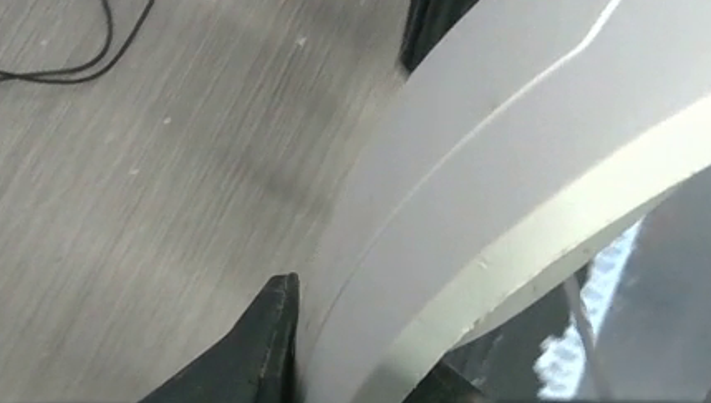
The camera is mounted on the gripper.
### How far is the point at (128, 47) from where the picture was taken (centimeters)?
approx. 40.2 cm

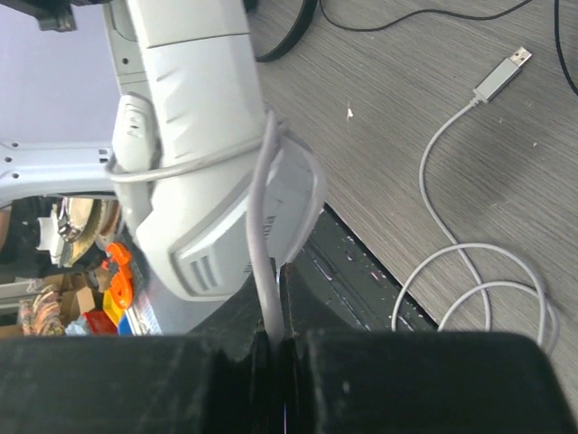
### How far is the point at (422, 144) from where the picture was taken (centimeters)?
approx. 38.4 cm

